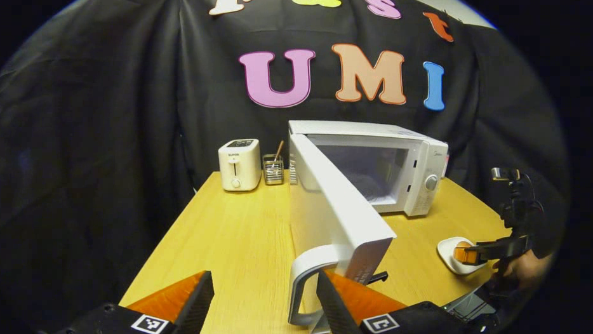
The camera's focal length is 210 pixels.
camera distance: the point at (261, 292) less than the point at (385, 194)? yep
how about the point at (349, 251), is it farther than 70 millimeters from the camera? yep
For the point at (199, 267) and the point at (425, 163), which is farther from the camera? the point at (425, 163)
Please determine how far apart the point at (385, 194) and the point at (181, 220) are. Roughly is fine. around 596 millimeters
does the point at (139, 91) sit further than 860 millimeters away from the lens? nope
